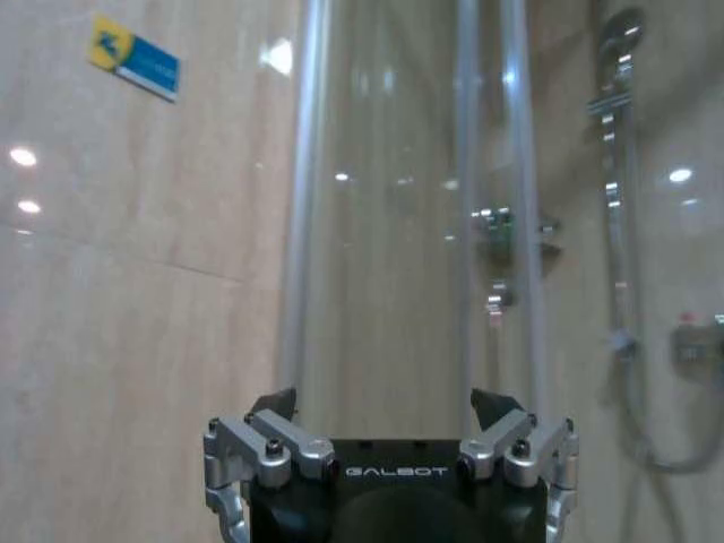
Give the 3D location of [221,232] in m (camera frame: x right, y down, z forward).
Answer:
(-0.266, -0.060, 0.680)

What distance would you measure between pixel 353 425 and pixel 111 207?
0.497 metres

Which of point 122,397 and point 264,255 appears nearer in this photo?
point 122,397

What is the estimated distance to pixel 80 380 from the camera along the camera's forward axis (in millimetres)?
531

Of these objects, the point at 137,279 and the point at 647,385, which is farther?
the point at 647,385

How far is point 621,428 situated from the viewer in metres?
1.016

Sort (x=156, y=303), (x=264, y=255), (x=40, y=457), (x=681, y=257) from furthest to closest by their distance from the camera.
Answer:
(x=681, y=257), (x=264, y=255), (x=156, y=303), (x=40, y=457)

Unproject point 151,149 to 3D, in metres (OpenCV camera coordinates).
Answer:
(-0.365, -0.160, 0.625)

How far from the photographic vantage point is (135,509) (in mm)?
551

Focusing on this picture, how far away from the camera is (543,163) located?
1286 mm

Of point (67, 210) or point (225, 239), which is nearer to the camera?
point (67, 210)

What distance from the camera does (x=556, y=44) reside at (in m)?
1.334

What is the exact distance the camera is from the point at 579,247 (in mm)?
1169

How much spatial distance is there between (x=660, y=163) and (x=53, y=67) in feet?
4.560

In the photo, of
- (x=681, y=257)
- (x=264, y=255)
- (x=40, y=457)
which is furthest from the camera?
(x=681, y=257)

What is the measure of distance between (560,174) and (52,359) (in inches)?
53.88

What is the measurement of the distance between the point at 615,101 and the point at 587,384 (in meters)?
0.659

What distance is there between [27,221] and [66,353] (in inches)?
5.88

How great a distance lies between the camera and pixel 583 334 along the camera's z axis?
112.5cm

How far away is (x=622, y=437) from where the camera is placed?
101.1cm

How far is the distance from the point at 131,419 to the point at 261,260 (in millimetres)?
292

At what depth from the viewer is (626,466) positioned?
3.266 feet

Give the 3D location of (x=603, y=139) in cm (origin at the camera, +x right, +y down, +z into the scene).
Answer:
(75.2, -32.2, 115.9)
